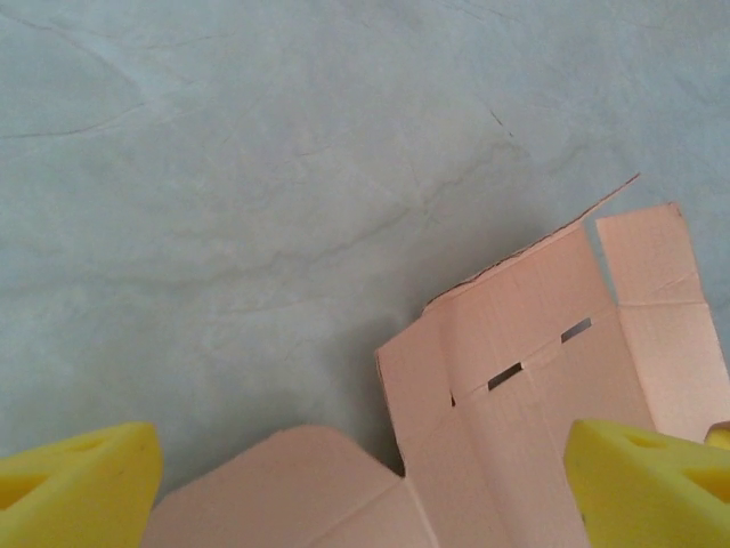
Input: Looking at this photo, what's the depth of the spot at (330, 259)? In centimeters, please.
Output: 17.2
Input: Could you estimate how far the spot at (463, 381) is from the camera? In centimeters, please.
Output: 19.0
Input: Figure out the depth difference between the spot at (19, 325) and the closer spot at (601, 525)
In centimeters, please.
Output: 4.5
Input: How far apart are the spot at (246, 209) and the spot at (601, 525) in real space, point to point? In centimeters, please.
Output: 13.4
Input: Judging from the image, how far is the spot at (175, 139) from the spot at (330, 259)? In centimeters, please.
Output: 6.8
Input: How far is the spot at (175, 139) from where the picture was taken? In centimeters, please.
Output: 15.1
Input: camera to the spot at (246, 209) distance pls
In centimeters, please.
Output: 16.0
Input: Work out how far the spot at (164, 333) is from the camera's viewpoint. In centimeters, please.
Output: 14.3
